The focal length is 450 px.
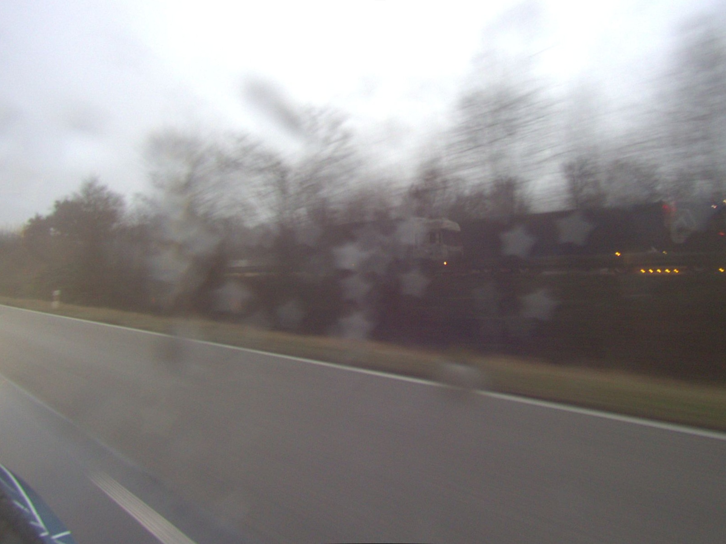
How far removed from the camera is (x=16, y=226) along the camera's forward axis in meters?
61.4

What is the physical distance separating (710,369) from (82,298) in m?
31.4

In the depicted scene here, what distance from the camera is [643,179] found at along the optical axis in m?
10.4

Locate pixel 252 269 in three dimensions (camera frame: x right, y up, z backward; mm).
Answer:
(-3987, 92, -16570)

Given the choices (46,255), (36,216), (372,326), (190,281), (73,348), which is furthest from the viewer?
(36,216)

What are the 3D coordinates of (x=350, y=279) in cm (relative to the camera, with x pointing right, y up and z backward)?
(-40, -26, -1541)

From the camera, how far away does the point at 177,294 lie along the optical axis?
20500 millimetres

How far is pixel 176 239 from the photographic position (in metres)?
21.7

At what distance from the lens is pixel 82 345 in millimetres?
10571

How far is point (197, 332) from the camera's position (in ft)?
39.6

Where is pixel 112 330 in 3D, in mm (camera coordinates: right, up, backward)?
(-7209, -1642, -13415)

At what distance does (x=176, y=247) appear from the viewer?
839 inches

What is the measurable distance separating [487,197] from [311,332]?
6.44 meters

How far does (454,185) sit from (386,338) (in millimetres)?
4342

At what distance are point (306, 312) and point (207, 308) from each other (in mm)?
5483

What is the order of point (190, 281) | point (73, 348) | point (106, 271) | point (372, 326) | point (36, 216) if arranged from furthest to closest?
point (36, 216) → point (106, 271) → point (190, 281) → point (372, 326) → point (73, 348)

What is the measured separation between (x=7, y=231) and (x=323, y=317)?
6395 cm

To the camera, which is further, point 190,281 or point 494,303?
point 190,281

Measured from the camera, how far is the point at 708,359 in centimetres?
745

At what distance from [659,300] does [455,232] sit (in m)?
4.85

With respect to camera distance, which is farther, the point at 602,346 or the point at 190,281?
the point at 190,281

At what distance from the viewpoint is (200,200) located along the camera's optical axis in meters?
20.0
